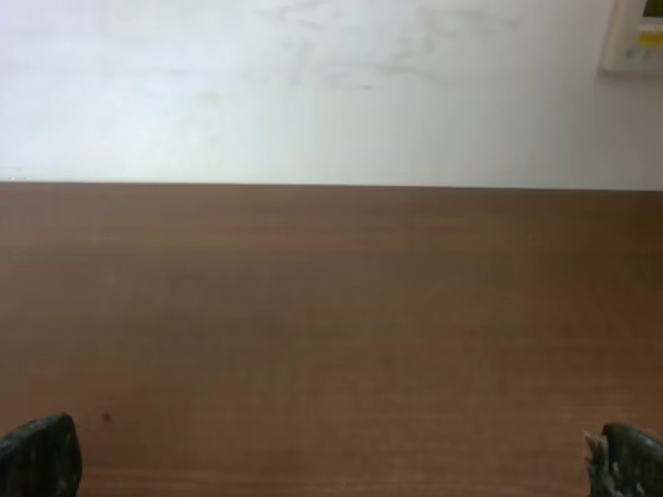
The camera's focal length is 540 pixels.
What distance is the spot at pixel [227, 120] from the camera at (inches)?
23.1 in

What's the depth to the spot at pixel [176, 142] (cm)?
59.6 cm

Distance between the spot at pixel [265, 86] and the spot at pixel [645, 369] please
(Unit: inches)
17.2 in

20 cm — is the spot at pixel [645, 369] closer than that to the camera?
no

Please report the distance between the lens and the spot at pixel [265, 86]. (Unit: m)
0.570 m

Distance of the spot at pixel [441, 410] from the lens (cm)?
32.8 cm

